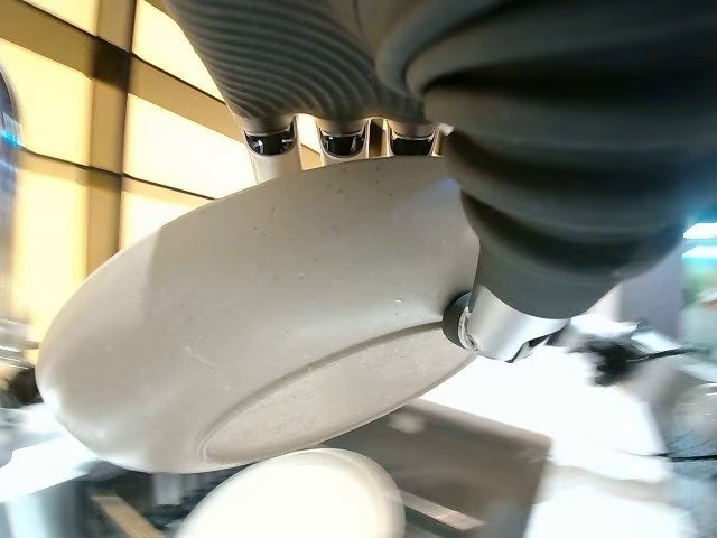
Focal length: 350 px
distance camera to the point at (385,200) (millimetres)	89
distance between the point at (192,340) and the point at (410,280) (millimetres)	63
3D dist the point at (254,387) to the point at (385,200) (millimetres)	69
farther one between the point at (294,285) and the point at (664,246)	point at (294,285)
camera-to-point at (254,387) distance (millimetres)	108
